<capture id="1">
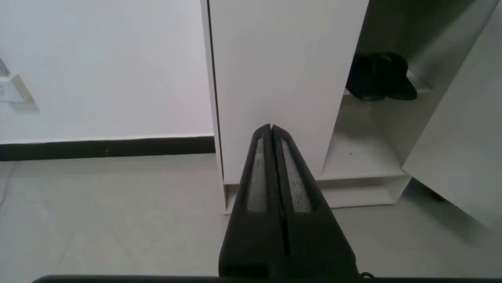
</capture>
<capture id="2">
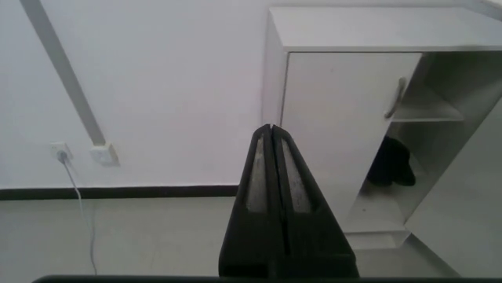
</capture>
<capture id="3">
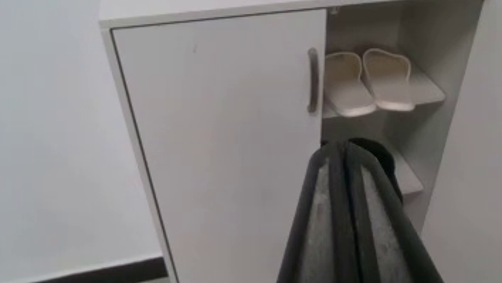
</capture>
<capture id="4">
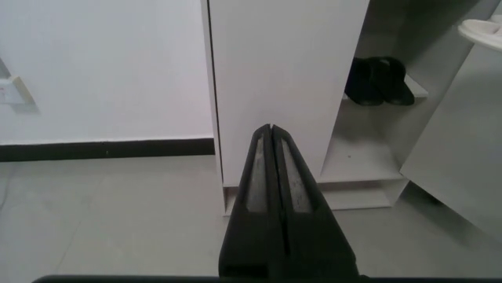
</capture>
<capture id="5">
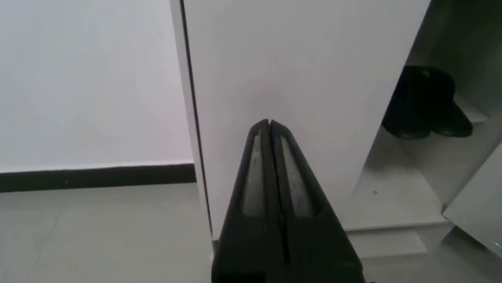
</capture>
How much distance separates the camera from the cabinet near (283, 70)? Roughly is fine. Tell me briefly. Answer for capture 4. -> The distance between the lens and the cabinet near (283, 70) is 17 inches.
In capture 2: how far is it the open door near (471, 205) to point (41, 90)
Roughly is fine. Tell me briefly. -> From the open door near (471, 205) to point (41, 90) it is 47 inches.
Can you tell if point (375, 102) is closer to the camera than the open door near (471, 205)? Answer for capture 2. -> yes
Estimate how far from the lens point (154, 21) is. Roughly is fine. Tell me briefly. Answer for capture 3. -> The distance between the lens and point (154, 21) is 19 inches.
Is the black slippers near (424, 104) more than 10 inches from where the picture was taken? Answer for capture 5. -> yes
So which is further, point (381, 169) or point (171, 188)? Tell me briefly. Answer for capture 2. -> Between point (381, 169) and point (171, 188), the one lying at greater depth is point (171, 188).
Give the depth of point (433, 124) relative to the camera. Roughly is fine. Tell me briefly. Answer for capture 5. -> The estimated depth of point (433, 124) from the camera is 17 inches.
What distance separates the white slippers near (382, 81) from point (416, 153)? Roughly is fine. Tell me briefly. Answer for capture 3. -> Measured point to point, the white slippers near (382, 81) and point (416, 153) are 8 inches apart.
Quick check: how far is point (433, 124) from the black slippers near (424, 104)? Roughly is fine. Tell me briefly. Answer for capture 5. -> The distance of point (433, 124) from the black slippers near (424, 104) is about 2 inches.
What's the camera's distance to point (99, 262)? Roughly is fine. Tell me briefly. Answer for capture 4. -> Point (99, 262) has a depth from the camera of 25 inches.
